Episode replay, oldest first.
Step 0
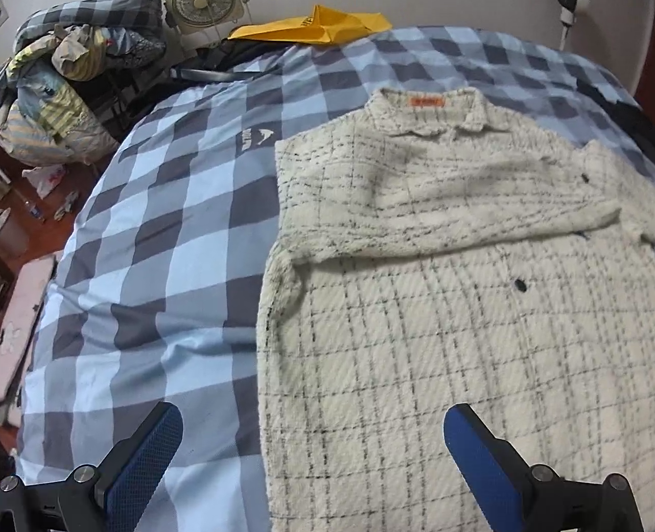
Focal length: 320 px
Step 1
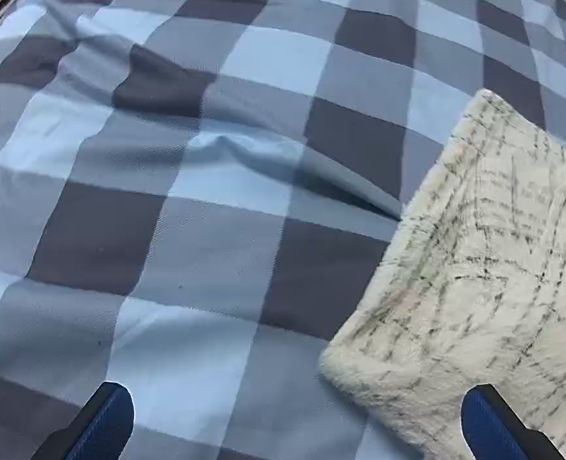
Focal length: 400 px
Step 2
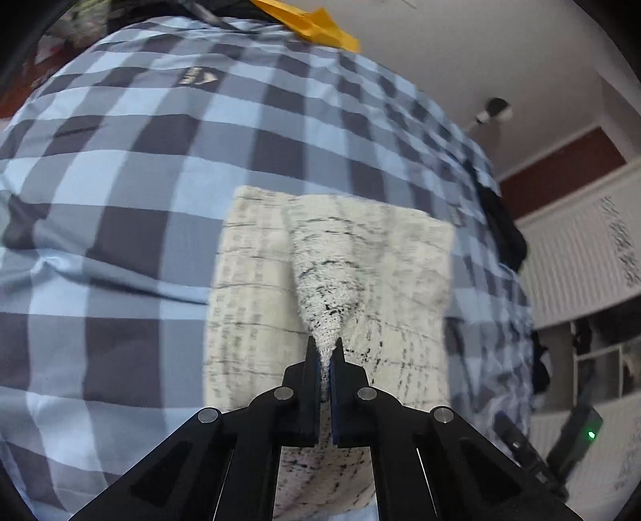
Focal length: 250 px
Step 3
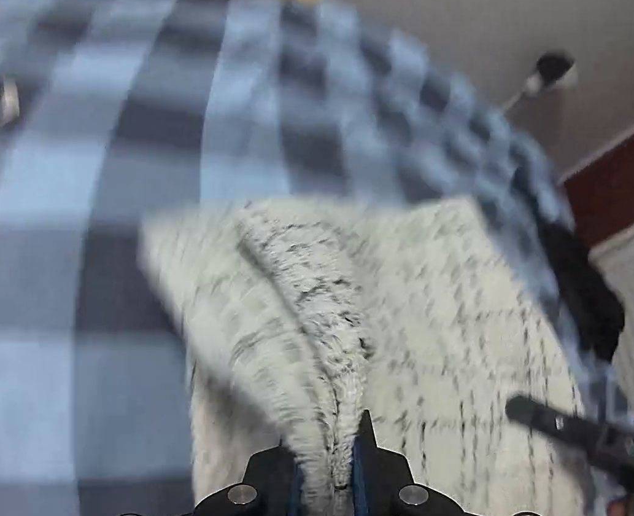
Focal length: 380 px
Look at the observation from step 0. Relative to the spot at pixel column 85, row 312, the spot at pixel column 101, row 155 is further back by 0.722m.
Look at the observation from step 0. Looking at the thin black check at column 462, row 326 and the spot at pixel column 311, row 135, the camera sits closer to the thin black check at column 462, row 326.
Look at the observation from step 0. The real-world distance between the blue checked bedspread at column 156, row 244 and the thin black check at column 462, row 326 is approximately 0.376m.
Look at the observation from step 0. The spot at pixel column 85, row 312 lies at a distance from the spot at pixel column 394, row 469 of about 0.413m.
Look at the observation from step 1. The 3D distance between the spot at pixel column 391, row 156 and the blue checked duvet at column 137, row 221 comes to 0.186m.
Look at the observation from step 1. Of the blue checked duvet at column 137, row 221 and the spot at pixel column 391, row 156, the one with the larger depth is the spot at pixel column 391, row 156.
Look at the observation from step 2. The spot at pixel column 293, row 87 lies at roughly 0.361m from the camera.
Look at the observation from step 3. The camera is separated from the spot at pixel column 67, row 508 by 0.128m.
